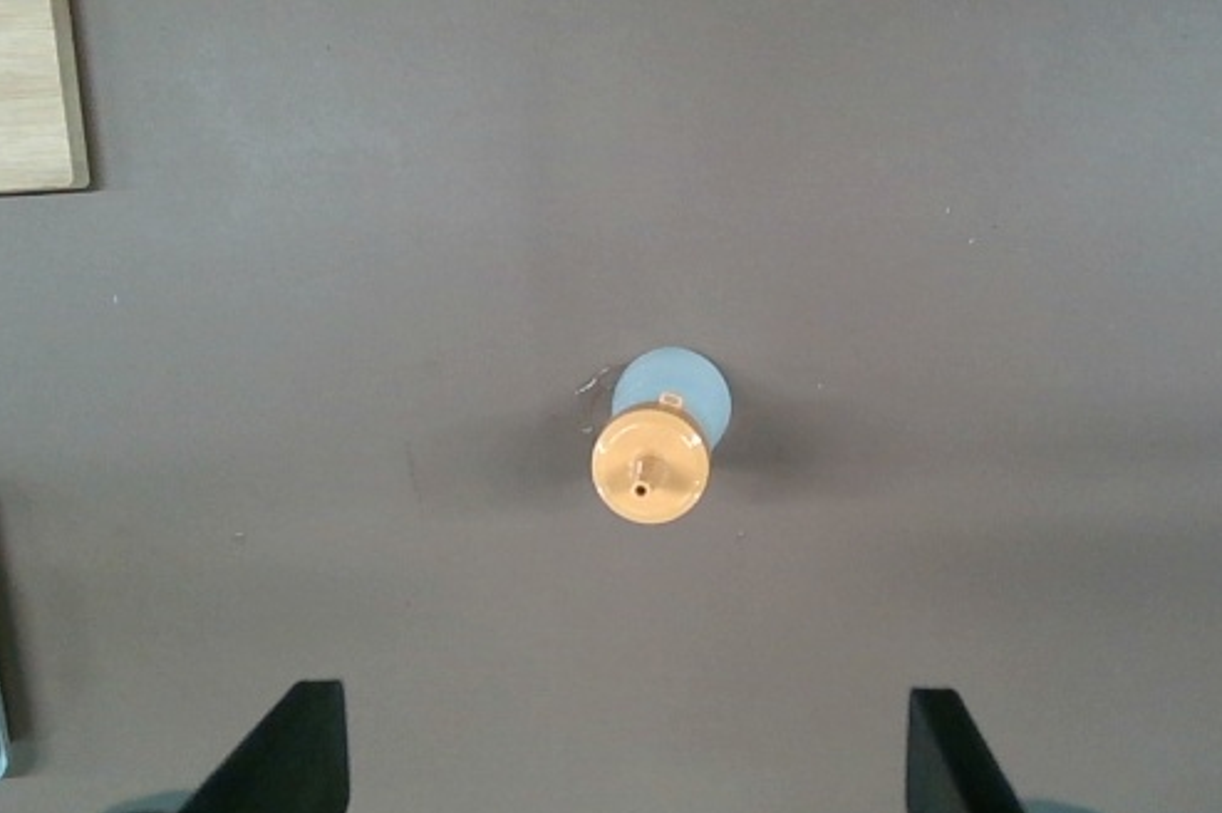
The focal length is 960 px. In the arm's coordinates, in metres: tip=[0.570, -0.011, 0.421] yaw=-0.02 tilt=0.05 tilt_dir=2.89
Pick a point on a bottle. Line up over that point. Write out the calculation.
Bottle: at (655, 444)
Where the gripper would land: (697, 427)
Error right in the picture ≈ -0.018 m
Error up in the picture ≈ -0.006 m
Picture right, in the arm's axes = (cos(yaw), sin(yaw)) = (cos(-0.02), sin(-0.02)) = (1.000, -0.020)
Picture up, in the arm's axes = (-sin(yaw), cos(yaw)) = (0.020, 1.000)
Move = error right · picture right + error up · picture up = -0.018 · (1.000, -0.020) + (-0.006) · (0.020, 1.000) = (-0.018, -0.006) m
Target = tip + move = (0.570, -0.011) + (-0.018, -0.006) = (0.552, -0.017) m
Length of the move = √((-0.018)² + (-0.006)²) = 0.019 m
Lined up before moving (within 0.02 m)? 0.019 < 0.02, so yes
